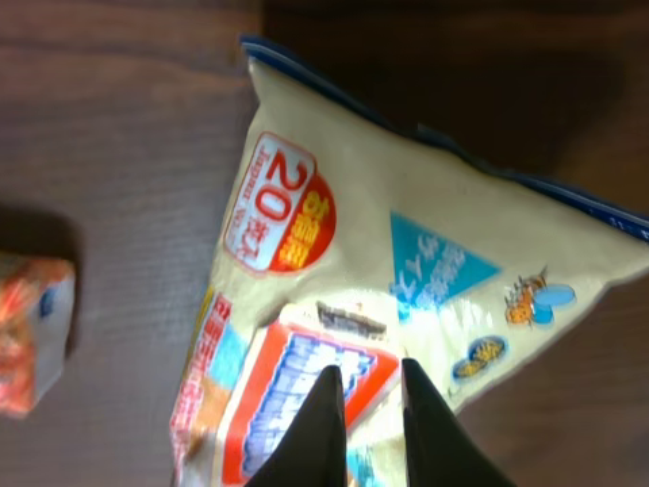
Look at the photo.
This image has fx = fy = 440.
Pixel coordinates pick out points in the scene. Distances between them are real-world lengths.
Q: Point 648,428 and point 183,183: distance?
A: Roughly 25.2 centimeters.
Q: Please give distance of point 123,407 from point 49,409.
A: Looks like 3.1 centimeters.
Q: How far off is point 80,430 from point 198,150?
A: I get 14.0 centimeters.
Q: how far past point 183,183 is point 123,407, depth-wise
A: Just about 3.4 centimeters.
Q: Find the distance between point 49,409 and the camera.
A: Approximately 20.0 centimeters.
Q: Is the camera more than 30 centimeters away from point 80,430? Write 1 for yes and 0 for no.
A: 0
